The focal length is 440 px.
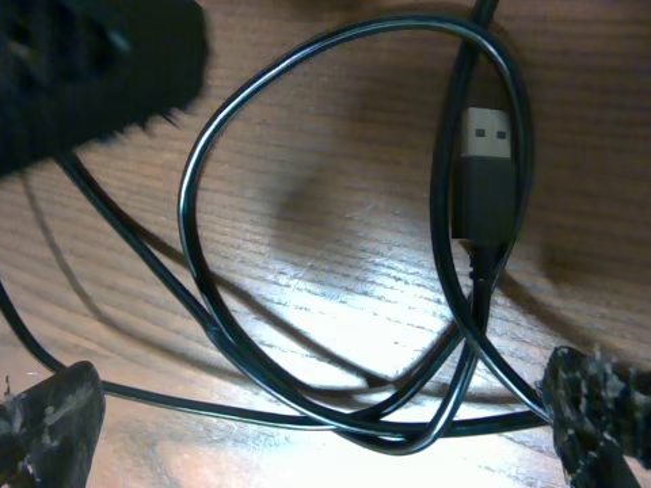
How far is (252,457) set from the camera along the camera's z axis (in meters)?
0.163

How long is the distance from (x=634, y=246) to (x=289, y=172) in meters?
0.095

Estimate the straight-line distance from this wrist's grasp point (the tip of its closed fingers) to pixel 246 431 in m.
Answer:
0.080

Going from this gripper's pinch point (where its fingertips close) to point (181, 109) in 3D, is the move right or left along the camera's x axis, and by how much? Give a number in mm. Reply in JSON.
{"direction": "left", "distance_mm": 20}

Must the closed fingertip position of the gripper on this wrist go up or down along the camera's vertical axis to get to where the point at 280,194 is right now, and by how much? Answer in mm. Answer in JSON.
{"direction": "up", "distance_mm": 50}

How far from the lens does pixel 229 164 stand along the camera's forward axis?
0.469 ft

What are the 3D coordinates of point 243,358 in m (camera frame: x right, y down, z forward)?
(-0.027, 0.038, 0.145)

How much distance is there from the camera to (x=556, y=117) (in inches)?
4.42

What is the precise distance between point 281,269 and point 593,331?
9.1 centimetres

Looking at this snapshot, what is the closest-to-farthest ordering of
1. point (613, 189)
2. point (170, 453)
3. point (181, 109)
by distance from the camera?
point (181, 109)
point (613, 189)
point (170, 453)

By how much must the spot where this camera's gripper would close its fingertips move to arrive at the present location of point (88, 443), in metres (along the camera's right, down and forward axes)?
(-0.045, 0.006, -0.007)

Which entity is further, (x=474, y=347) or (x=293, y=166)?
(x=293, y=166)

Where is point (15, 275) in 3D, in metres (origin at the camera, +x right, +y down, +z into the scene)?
(-0.135, 0.014, 0.185)

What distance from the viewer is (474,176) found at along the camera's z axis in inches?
4.37

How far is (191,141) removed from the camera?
145mm

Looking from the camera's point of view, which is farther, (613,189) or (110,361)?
(110,361)

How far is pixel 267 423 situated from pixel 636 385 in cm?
11.2

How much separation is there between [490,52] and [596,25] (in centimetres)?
2.5

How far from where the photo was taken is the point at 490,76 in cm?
11.5

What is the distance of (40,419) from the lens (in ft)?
0.239

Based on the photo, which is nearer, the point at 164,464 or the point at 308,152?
the point at 308,152

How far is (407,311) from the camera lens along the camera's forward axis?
13.4cm

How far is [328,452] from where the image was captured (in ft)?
0.500

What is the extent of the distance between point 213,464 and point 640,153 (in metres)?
0.173

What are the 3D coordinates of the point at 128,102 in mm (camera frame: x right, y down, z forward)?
(-28, -20, 62)

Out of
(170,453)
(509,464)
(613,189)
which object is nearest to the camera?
(613,189)

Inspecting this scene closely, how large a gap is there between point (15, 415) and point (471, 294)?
10.5cm
